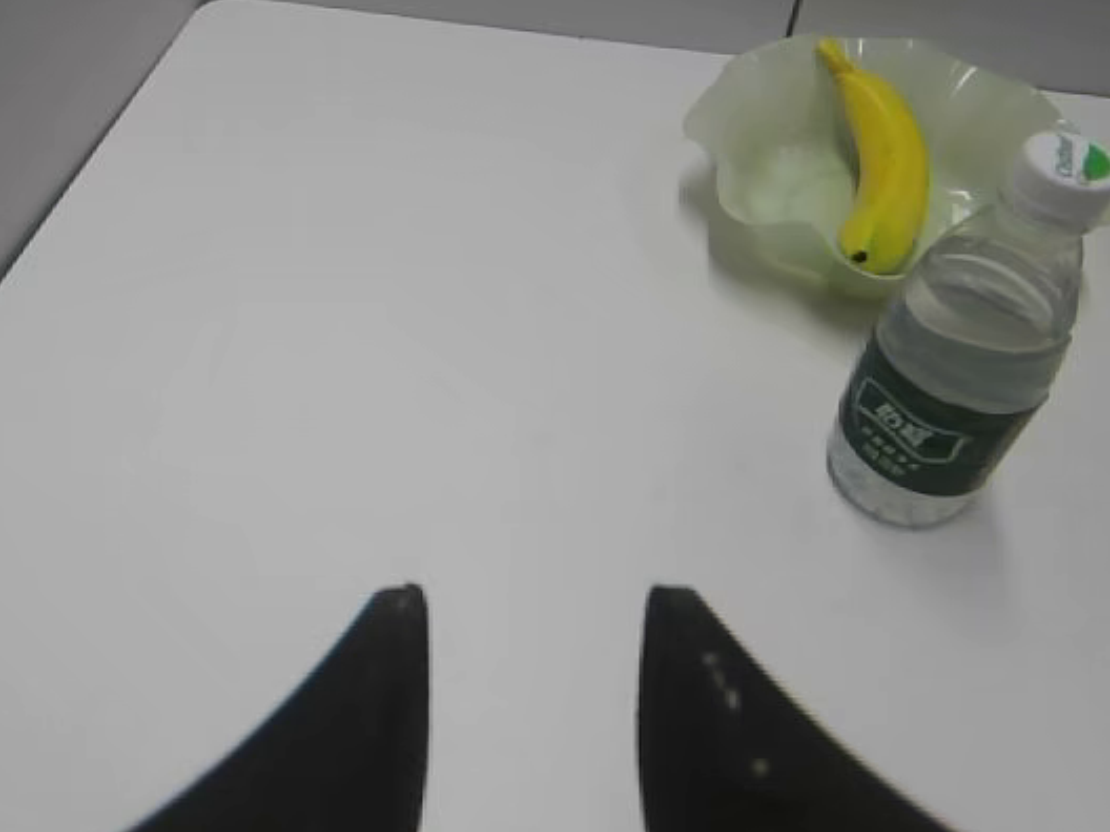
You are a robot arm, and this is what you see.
### Please tell me how long the bottle is. In mm, please.
168

### To grasp the bottle, what opening width is needed, in mm?
60

### Can you tell how far the bottle is from the camera, in mm?
371

